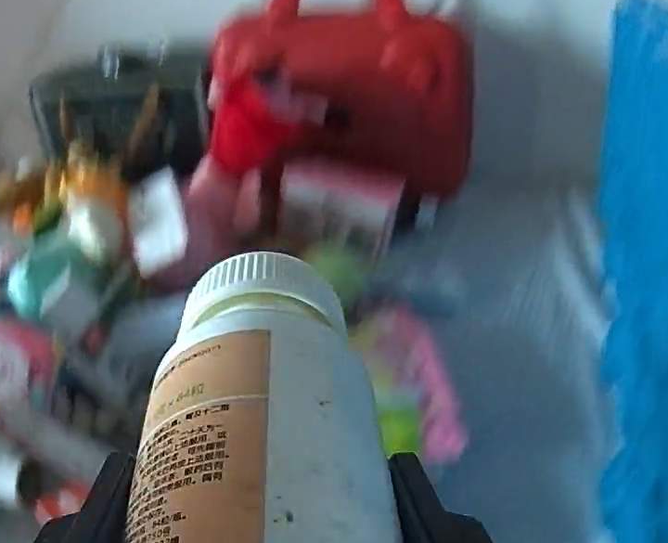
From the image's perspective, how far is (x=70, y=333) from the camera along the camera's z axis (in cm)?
39.9

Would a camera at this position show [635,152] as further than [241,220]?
No

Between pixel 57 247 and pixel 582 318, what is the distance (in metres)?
0.49

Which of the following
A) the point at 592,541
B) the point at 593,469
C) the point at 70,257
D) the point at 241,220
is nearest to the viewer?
the point at 592,541

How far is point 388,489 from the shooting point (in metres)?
0.10

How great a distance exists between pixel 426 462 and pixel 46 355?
0.28 metres

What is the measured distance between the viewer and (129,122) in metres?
0.69

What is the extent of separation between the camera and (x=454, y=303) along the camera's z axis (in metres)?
0.54

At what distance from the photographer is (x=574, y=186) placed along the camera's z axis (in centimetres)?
74.6

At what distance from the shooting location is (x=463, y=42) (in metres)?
0.59

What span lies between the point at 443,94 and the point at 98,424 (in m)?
0.47

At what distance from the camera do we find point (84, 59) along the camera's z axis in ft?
2.51

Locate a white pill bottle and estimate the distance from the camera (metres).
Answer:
(263, 491), 0.080 metres

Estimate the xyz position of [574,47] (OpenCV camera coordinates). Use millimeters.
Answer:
(324, -297, 673)

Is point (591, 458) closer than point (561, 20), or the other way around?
point (591, 458)

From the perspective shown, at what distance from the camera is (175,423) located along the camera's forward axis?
96mm

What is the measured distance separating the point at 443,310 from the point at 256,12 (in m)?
0.39

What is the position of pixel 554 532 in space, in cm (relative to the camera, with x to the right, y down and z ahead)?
(15.7, 17.5, 34.7)
